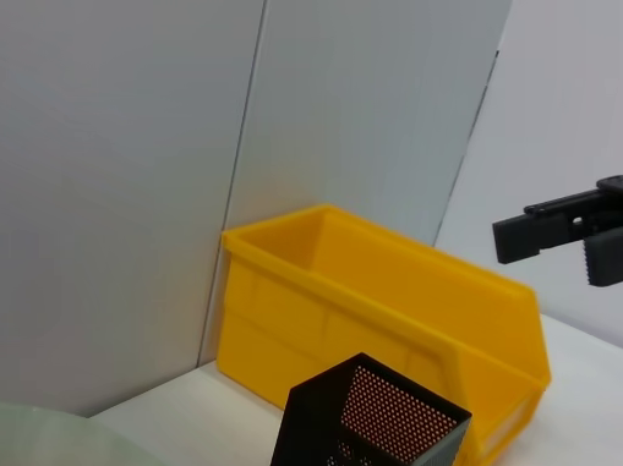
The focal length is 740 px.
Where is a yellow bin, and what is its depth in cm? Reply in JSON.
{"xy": [327, 286], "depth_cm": 49.7}
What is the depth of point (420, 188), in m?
0.786
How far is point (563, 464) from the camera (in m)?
0.567
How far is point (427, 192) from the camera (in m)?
0.803
